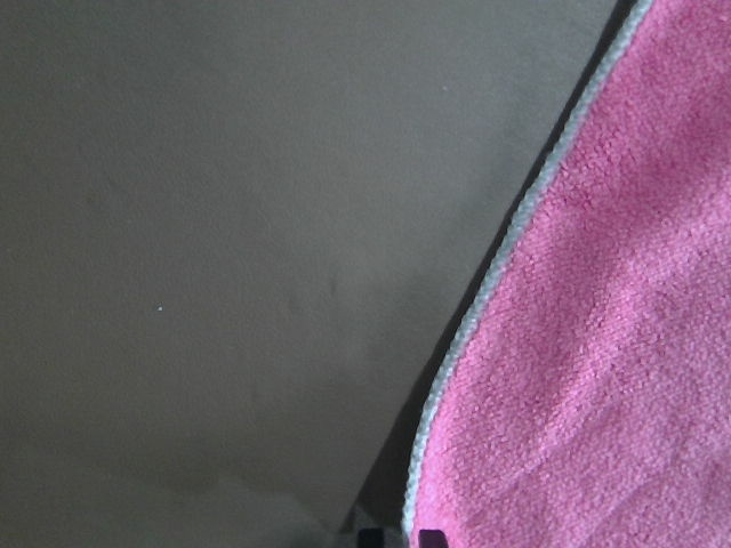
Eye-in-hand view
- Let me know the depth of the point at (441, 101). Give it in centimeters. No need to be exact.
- Roughly 17 cm.
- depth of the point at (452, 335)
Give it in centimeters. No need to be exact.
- About 17 cm from the camera.
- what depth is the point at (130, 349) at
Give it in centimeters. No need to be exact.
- Approximately 16 cm.
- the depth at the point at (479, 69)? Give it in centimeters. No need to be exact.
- 17 cm or so.
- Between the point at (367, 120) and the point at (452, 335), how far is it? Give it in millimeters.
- Somewhere around 74 mm.
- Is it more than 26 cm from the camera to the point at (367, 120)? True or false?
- false
